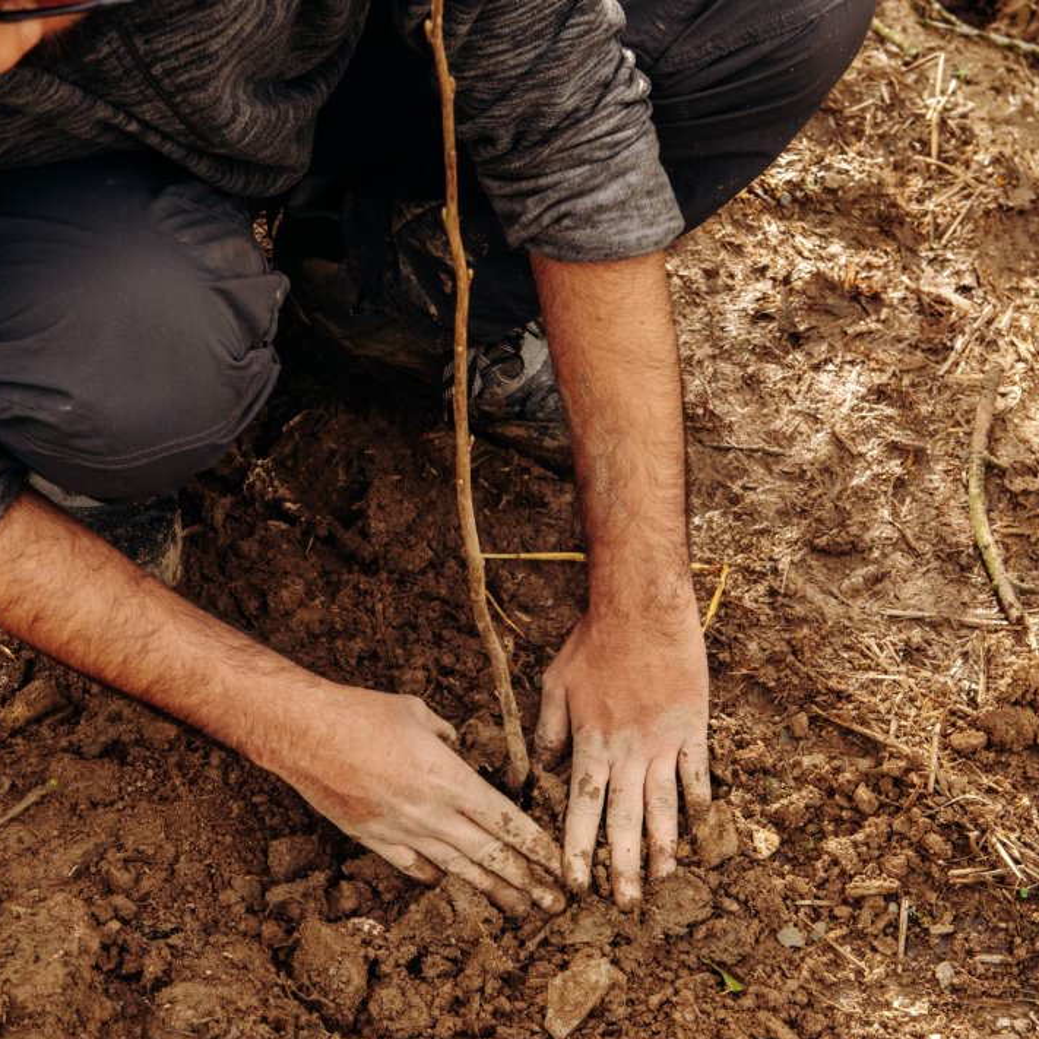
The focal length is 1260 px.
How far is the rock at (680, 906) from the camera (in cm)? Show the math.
Opposite edges: (680, 867), (680, 934)
Real size ≈ 11.0 cm
Size in the image = 934 - 867 = 67 px
Depth = focal length × real size / size in the image = 1260 × 11.0 / 67 = 206.9 cm
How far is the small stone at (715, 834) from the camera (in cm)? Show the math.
Opposite edges: (714, 800), (714, 868)
Real size ≈ 11.4 cm
Size in the image = 868 - 800 = 68 px
Depth = focal length × real size / size in the image = 1260 × 11.4 / 68 = 211.2 cm
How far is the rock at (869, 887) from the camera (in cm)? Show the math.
Opposite edges: (844, 890), (900, 882)
Real size ≈ 9.5 cm
Size in the image = √((900 - 844)² + (890 - 882)²) = 57 px
Depth = focal length × real size / size in the image = 1260 × 9.5 / 57 = 210.0 cm
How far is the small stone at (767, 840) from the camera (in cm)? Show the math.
Opposite edges: (766, 827), (766, 859)
Real size ≈ 5.5 cm
Size in the image = 859 - 827 = 32 px
Depth = focal length × real size / size in the image = 1260 × 5.5 / 32 = 216.6 cm
